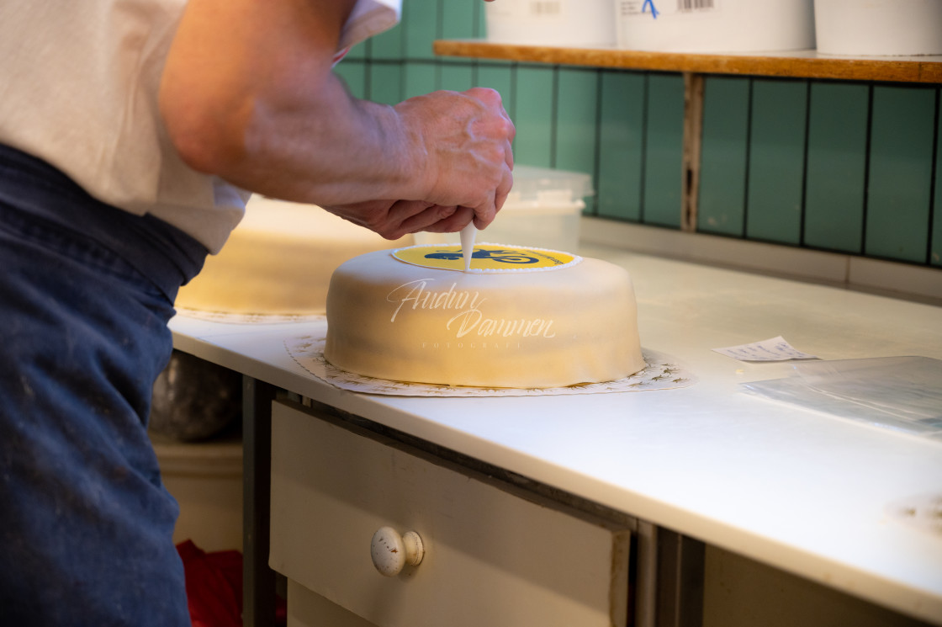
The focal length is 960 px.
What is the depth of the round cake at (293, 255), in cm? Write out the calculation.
Edge pixels: (176, 304), (411, 236)
Physical size ≈ 33.8 cm
Size in pixels = √((411 − 176)² + (304 − 236)²) = 245 px
Depth = focal length × physical size / size in pixels = 960 × 33.8 / 245 = 132.4 cm
